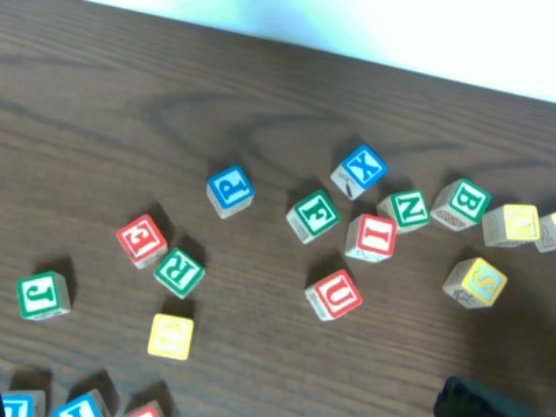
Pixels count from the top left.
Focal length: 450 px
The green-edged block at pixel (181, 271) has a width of 3.2 centimetres.
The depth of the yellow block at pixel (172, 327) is 33.5 centimetres.
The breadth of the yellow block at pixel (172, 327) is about 3.1 centimetres.
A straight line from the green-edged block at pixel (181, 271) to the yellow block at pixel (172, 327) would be 4.3 centimetres long.
